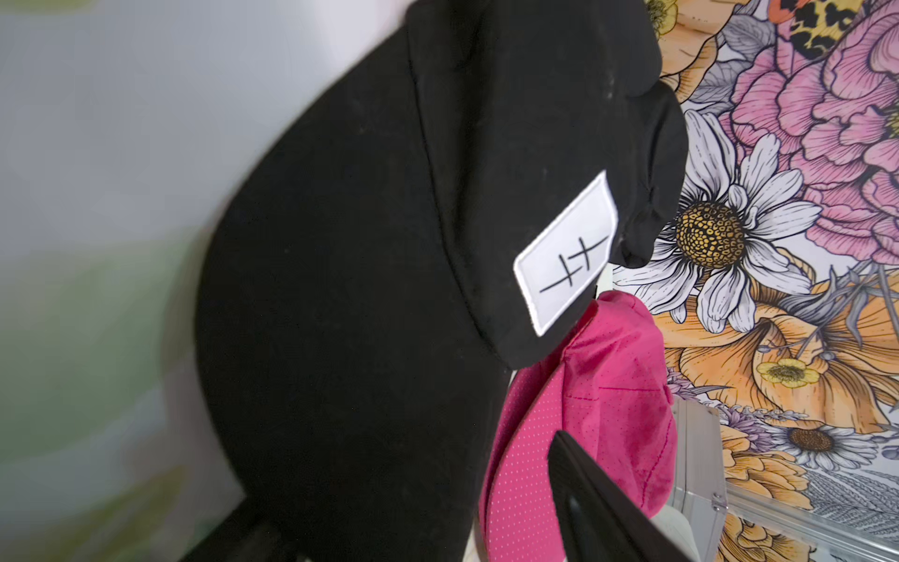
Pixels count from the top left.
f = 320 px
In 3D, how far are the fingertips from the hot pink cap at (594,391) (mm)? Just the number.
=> 158
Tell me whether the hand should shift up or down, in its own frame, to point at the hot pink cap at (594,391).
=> down
